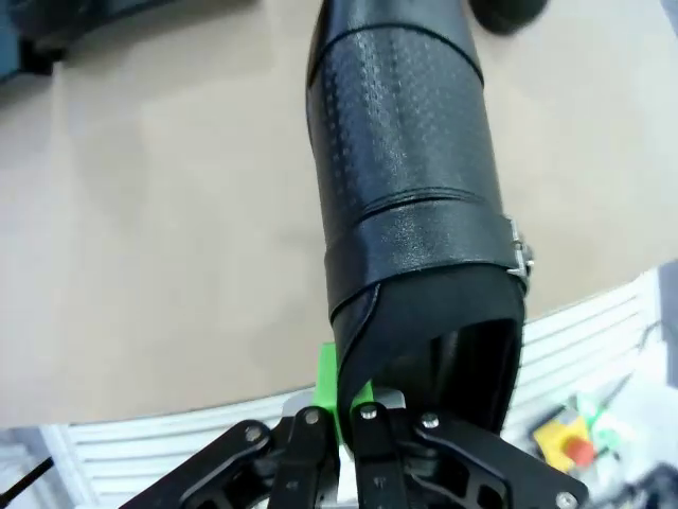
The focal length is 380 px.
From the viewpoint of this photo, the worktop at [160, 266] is 309 millimetres away.
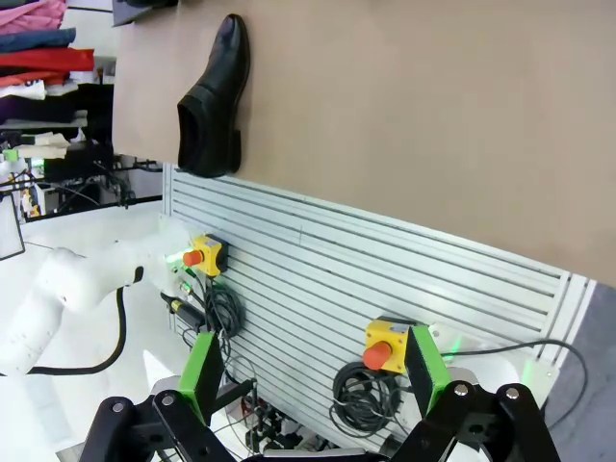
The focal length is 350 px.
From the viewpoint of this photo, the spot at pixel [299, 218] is 691 millimetres away.
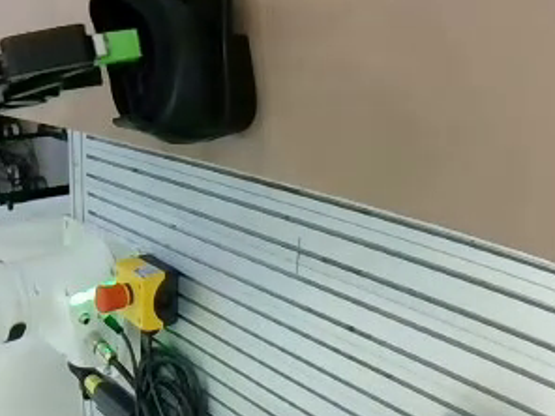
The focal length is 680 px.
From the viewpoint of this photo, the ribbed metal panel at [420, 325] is 605 millimetres away.
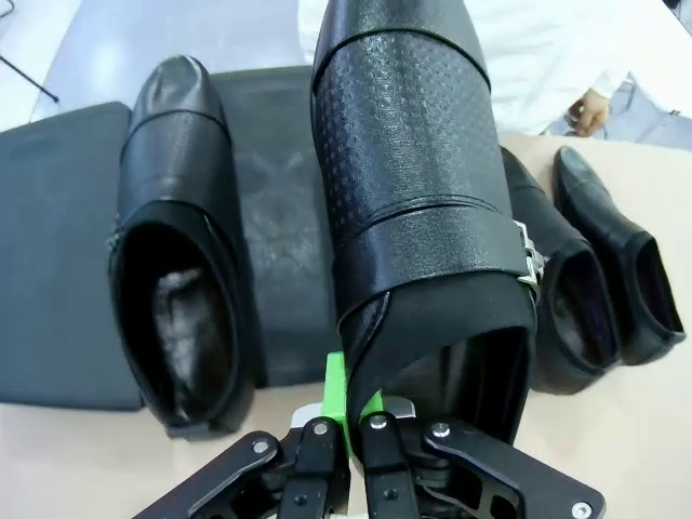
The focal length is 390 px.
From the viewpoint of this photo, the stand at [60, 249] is 253 millimetres away.
